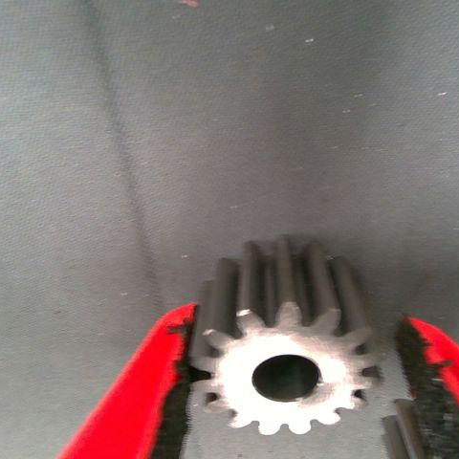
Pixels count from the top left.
What gripper opening do I need for the small dull steel spur gear at (x=282, y=332)? Tell me briefly.
3.6 centimetres or so.
What depth does the camera see the small dull steel spur gear at (x=282, y=332) at? Answer in a sentence.
That's 7.3 centimetres.
